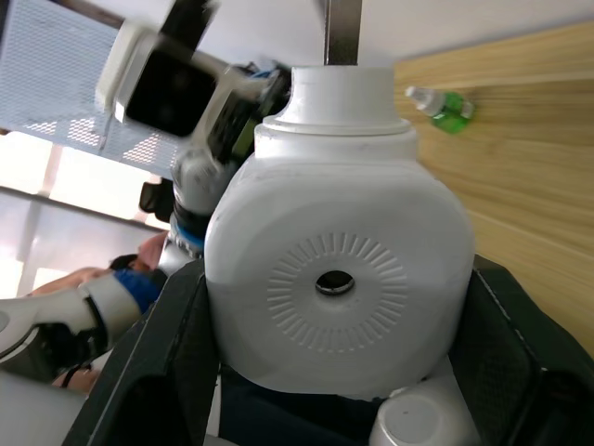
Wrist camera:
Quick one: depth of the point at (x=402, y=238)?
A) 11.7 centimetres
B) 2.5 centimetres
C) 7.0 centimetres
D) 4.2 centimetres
C)
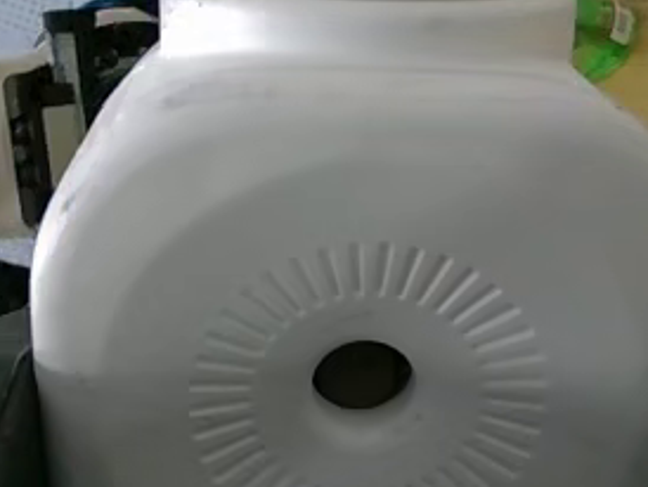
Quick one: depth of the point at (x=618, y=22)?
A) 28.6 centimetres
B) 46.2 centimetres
B)
